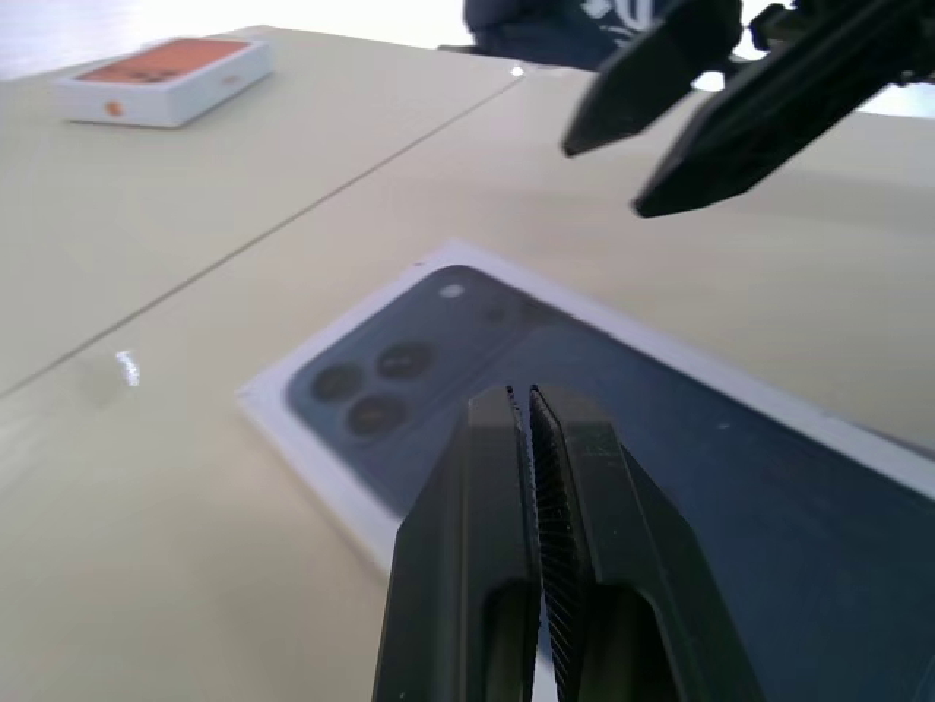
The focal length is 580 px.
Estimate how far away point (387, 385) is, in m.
0.202
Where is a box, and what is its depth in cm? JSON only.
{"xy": [161, 87], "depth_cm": 41.1}
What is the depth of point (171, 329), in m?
0.236
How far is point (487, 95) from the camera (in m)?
0.489
